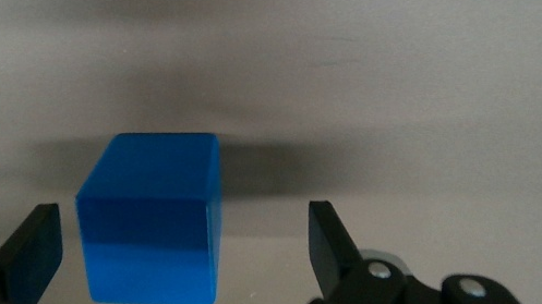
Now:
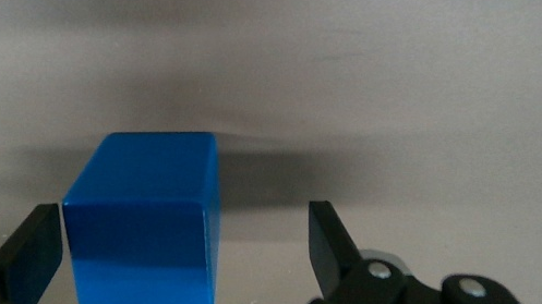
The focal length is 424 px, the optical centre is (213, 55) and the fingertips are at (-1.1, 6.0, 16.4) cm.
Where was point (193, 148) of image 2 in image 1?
[197, 148]
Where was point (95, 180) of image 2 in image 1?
[104, 174]
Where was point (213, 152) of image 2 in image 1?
[215, 151]
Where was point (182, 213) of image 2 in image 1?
[185, 209]
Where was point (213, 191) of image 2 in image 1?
[215, 187]
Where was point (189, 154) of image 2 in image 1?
[192, 154]
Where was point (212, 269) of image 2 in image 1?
[214, 262]
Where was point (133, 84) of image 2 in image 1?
[140, 82]
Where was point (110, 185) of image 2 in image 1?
[119, 179]
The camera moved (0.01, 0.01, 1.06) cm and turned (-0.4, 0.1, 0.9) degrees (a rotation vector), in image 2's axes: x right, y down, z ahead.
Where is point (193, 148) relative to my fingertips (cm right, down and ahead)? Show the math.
Match in image 1: (197, 148)
Lens distortion: small
Without the rotation = (197, 148) rotated by (0.4, -0.1, -0.9) degrees = (198, 145)
Parallax in x = 198 - 193 = 5 px, too small to triangulate
Depth ≈ 16.7 cm
Right of the camera = (x - centre x) × depth / focal length = (193 - 213) × 16.7 / 424 = -0.8 cm
Down from the camera = (y - centre y) × depth / focal length = (148 - 55) × 16.7 / 424 = 3.7 cm
From the fingertips = (right, down, depth) - fingertips = (-0.8, 3.7, 16.7) - (-1.1, 6.0, 16.4) = (0.3, -2.3, 0.3) cm
Between the fingers? no
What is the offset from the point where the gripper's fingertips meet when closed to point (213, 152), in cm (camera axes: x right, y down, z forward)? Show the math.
Match in image 1: (215, 151)
Lens distortion: small
Without the rotation = (215, 151) rotated by (0.4, -0.1, -0.9) degrees = (216, 148)
Parallax in y = 148 - 152 = -4 px, too small to triangulate
Depth ≈ 17.1 cm
Right of the camera = (x - centre x) × depth / focal length = (213 - 213) × 17.1 / 424 = 0.0 cm
Down from the camera = (y - centre y) × depth / focal length = (152 - 55) × 17.1 / 424 = 3.9 cm
From the fingertips = (right, down, depth) - fingertips = (0.0, 3.9, 17.1) - (-1.1, 6.0, 16.4) = (1.1, -2.1, 0.7) cm
Between the fingers? no
